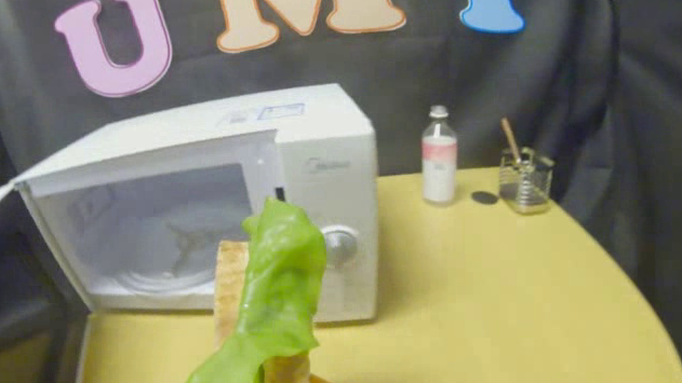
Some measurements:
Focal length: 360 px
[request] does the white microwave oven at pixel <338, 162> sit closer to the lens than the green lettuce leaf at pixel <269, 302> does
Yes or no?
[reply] no
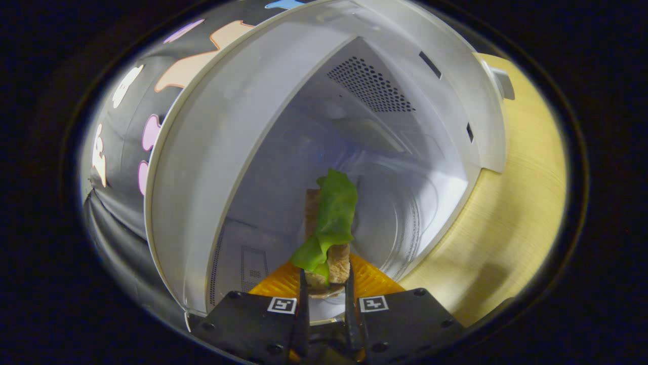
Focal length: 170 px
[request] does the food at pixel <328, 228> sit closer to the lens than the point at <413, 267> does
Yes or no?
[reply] yes
